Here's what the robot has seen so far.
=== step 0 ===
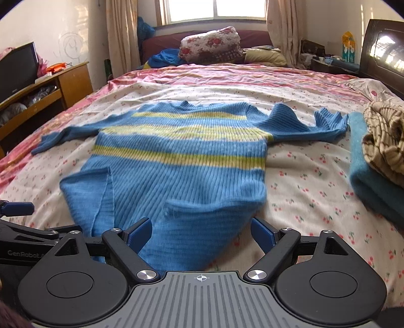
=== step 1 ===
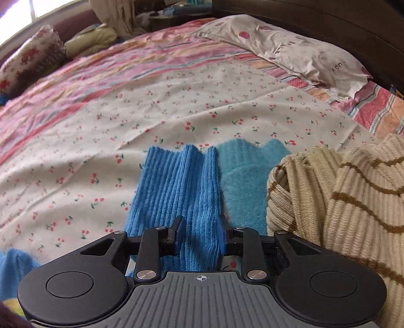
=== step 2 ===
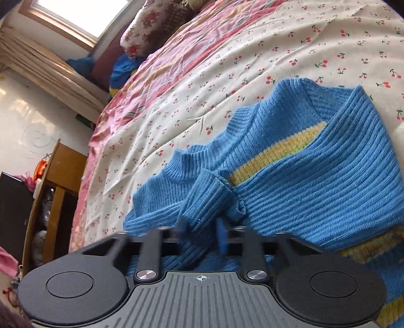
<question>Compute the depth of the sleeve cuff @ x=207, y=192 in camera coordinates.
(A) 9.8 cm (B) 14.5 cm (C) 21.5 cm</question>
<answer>(B) 14.5 cm</answer>
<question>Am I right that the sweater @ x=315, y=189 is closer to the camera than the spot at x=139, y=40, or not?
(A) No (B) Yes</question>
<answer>(B) Yes</answer>
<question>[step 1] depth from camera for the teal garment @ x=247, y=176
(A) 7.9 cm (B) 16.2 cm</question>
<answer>(B) 16.2 cm</answer>
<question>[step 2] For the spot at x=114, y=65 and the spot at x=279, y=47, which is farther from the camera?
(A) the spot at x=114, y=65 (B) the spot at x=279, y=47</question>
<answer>(A) the spot at x=114, y=65</answer>
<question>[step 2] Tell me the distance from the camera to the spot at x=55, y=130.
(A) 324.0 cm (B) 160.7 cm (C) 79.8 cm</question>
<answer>(B) 160.7 cm</answer>
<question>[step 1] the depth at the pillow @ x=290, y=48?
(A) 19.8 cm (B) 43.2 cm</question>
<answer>(B) 43.2 cm</answer>
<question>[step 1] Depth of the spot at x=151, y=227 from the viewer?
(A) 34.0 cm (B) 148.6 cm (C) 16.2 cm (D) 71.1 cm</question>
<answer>(C) 16.2 cm</answer>
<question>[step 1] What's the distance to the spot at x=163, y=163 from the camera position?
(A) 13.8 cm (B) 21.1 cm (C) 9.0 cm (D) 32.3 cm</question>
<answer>(B) 21.1 cm</answer>
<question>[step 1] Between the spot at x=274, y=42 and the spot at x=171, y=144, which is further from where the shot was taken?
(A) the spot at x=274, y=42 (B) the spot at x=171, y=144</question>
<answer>(A) the spot at x=274, y=42</answer>
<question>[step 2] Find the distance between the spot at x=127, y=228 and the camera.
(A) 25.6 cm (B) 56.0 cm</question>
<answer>(A) 25.6 cm</answer>
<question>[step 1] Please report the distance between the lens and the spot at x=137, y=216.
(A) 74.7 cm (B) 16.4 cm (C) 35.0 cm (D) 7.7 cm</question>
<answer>(B) 16.4 cm</answer>
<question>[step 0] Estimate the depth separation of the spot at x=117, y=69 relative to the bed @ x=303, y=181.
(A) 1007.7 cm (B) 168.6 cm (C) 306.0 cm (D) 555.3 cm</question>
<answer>(B) 168.6 cm</answer>
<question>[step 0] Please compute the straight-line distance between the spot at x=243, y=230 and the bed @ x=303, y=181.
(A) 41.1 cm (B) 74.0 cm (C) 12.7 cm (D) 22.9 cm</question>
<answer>(C) 12.7 cm</answer>
